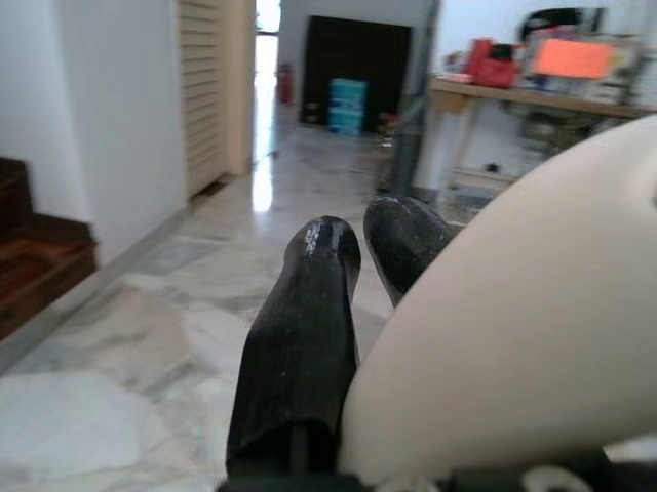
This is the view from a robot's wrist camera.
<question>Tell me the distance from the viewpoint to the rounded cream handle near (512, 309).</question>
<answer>About 6.0 cm.</answer>
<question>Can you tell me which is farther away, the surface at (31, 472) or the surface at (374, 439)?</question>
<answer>The surface at (31, 472).</answer>
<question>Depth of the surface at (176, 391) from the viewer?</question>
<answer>About 105.2 cm.</answer>
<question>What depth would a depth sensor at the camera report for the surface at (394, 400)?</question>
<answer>About 7.0 cm.</answer>
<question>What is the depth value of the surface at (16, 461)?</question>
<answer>About 86.3 cm.</answer>
